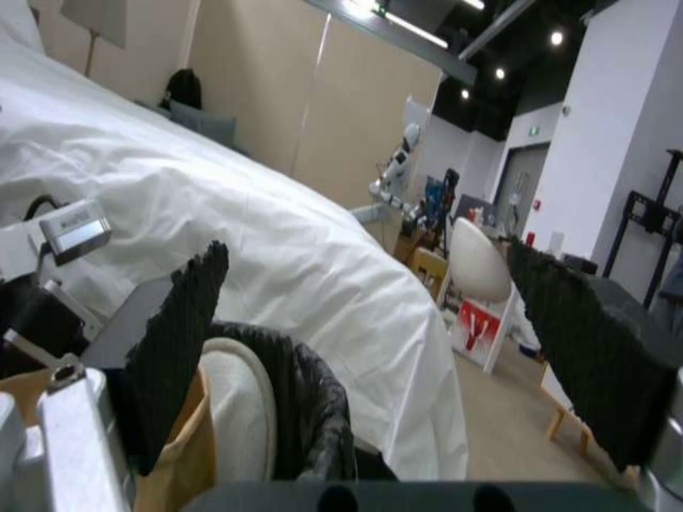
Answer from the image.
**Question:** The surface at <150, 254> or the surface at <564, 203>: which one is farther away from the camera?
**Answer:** The surface at <564, 203>

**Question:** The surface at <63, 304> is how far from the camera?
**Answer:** 0.2 meters

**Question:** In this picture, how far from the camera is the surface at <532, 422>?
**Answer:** 1.9 meters

